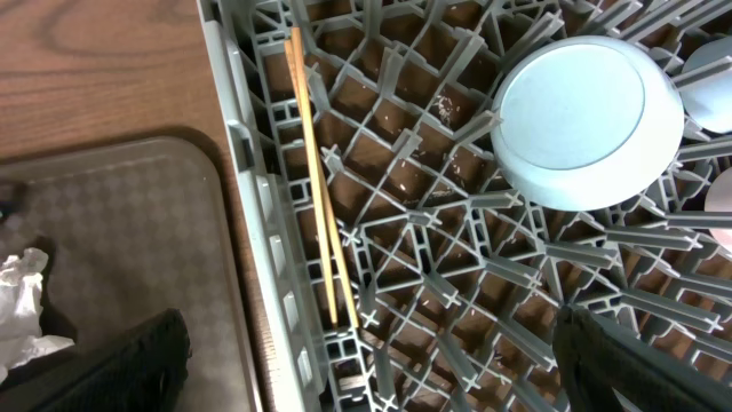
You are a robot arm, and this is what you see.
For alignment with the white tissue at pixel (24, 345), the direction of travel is left.
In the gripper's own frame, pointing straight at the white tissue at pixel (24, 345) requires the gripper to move down.
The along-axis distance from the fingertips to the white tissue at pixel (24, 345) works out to 154 mm.
